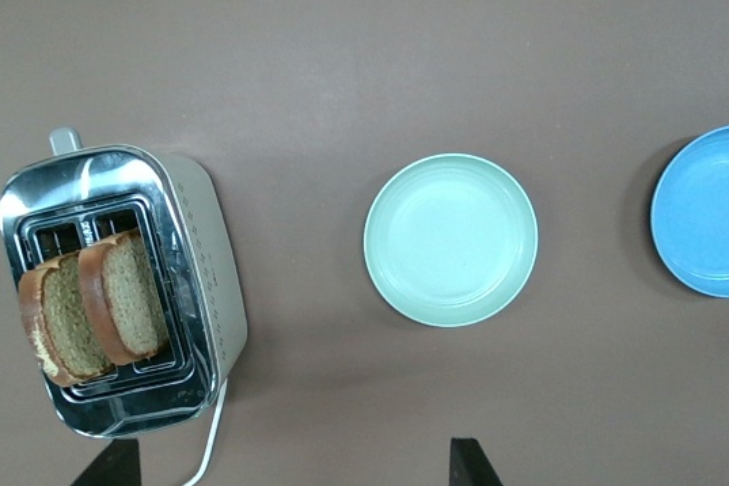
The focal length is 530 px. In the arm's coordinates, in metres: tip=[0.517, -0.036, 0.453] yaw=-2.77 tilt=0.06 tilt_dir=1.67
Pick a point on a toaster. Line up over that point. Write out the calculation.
Toaster: at (64, 202)
Where the gripper would land: (328, 245)
Gap right in the picture ~ -0.213 m
Gap up in the picture ~ 0.065 m
Picture right, in the arm's axes = (cos(yaw), sin(yaw)) = (cos(-2.77), sin(-2.77)) = (-0.932, -0.363)
Picture up, in the arm's axes = (-sin(yaw), cos(yaw)) = (0.363, -0.932)
Move = gap right * picture right + gap up * picture up = -0.213 * (-0.932, -0.363) + 0.065 * (0.363, -0.932) = (0.222, 0.017) m
Target = tip + move = (0.517, -0.036) + (0.222, 0.017) = (0.739, -0.019) m
Length of the move = sqrt(0.222**2 + 0.017**2) = 0.223 m
Lined up before moving (within 0.02 m)? 0.223 >= 0.02, so no
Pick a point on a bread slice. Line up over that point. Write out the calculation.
Bread slice: at (116, 277)
Where the gripper would land: (328, 245)
Gap right in the picture ~ -0.164 m
Gap up in the picture ~ 0.006 m (as if seen from straight overhead; perspective puts the point's pixel below the landing spot)
Picture right, in the arm's axes = (cos(yaw), sin(yaw)) = (cos(-2.77), sin(-2.77)) = (-0.932, -0.363)
Picture up, in the arm's axes = (-sin(yaw), cos(yaw)) = (0.363, -0.932)
Move = gap right * picture right + gap up * picture up = -0.164 * (-0.932, -0.363) + 0.006 * (0.363, -0.932) = (0.155, 0.054) m
Target = tip + move = (0.517, -0.036) + (0.155, 0.054) = (0.672, 0.018) m
Length of the move = sqrt(0.155**2 + 0.054**2) = 0.164 m
Lined up before moving (within 0.02 m)? 0.164 >= 0.02, so no
